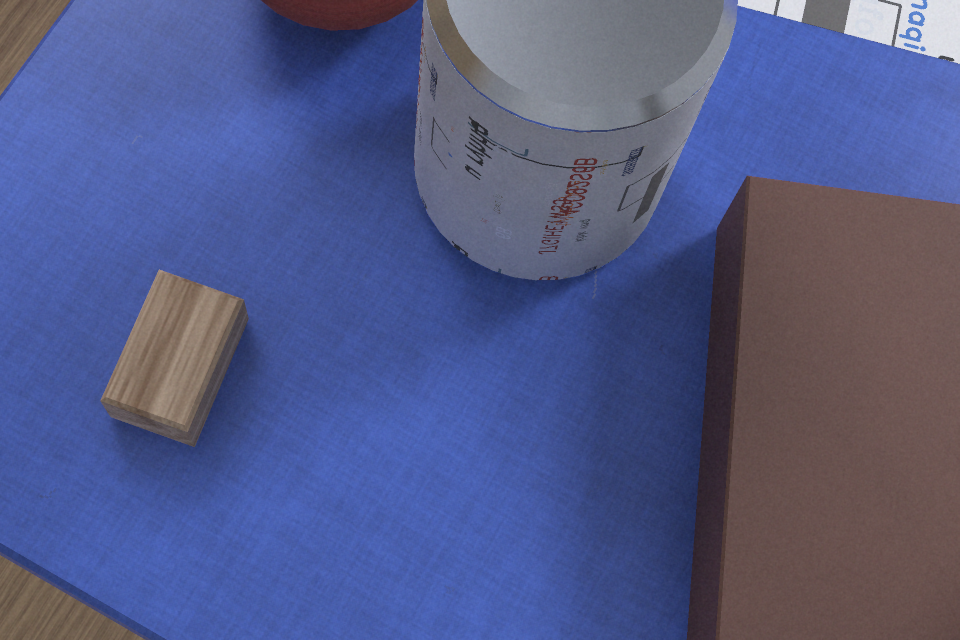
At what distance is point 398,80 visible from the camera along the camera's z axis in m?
0.471

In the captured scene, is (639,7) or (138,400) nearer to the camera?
(639,7)

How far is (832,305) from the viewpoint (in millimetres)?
413

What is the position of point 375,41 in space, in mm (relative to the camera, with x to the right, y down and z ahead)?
(-32, -85, 474)

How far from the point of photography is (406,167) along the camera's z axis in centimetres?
46.2

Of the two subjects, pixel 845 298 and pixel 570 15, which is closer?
pixel 570 15

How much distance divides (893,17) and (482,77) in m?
0.192

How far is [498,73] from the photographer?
1.152 feet

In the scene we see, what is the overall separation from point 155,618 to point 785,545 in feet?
0.551

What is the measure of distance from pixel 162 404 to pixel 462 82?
0.126 m

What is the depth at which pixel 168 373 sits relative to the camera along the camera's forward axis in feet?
1.369

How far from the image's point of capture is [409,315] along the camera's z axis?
17.62 inches

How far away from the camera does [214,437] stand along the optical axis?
1.419ft

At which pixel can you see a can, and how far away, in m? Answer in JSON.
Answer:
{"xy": [557, 122], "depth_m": 0.352}

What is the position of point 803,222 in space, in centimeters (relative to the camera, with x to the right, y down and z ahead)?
(8.8, -2.6, 42.0)

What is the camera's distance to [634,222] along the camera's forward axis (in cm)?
42.8

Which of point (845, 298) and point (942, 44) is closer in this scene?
point (845, 298)

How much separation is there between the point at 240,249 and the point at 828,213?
16.7cm
